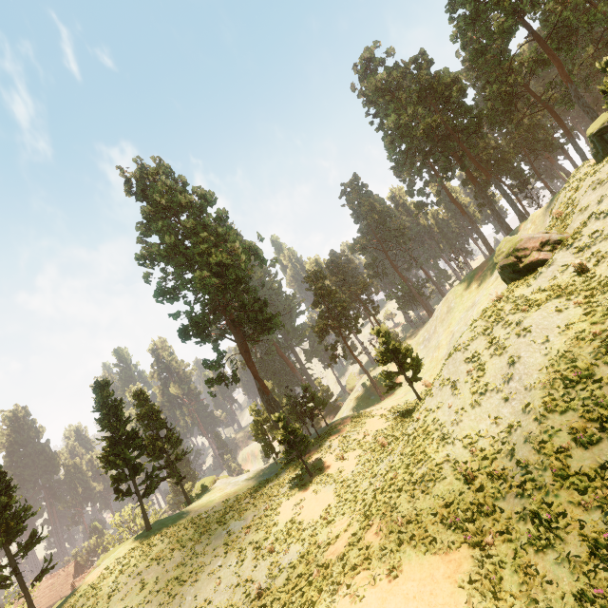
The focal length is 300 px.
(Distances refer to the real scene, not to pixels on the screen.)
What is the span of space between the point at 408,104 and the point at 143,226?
45419mm

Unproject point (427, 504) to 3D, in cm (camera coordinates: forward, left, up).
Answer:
(1302, -527, -860)

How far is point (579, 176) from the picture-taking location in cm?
2422

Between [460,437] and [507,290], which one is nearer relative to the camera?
[460,437]

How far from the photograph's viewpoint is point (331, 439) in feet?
105

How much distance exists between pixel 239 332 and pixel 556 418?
108ft

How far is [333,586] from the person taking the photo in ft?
42.1

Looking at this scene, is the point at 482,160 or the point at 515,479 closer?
the point at 515,479

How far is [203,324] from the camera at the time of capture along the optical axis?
36.0m

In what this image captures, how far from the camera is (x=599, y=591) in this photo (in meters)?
6.80

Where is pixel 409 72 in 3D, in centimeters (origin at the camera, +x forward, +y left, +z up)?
(4725, -1646, 3595)

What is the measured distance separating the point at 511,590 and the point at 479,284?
1736 inches

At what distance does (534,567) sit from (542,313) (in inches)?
405

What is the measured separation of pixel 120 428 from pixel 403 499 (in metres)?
32.2

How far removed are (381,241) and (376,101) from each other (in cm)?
2768

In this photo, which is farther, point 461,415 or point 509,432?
point 461,415

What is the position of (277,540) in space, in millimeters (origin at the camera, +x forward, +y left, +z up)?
(20953, 1801, -16271)

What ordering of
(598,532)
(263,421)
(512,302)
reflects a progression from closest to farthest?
(598,532), (512,302), (263,421)

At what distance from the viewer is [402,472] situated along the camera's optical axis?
632 inches

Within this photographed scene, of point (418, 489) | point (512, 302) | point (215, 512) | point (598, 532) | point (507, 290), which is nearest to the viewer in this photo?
point (598, 532)

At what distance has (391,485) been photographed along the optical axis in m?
15.7

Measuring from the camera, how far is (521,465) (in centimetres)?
1066

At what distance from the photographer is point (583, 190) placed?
70.5ft
